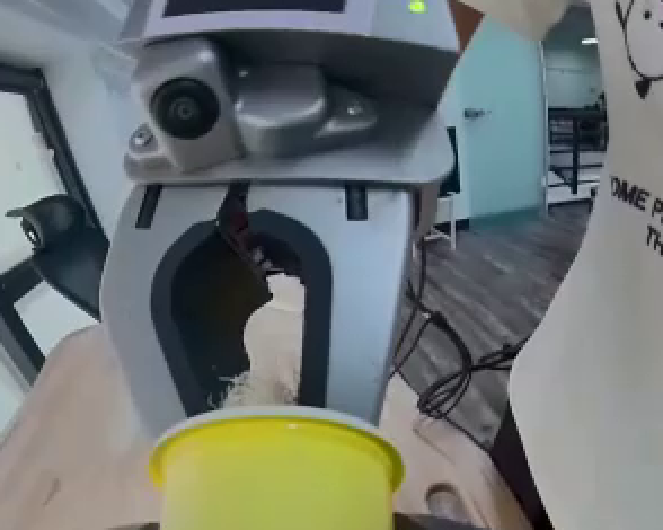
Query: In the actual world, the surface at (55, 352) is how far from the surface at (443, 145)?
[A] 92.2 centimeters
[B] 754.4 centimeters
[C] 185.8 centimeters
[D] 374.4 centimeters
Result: A
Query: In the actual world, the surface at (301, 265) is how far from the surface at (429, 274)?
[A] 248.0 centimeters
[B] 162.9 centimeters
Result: A
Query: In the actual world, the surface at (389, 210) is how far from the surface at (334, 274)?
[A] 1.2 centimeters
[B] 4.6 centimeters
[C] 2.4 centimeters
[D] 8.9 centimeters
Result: C
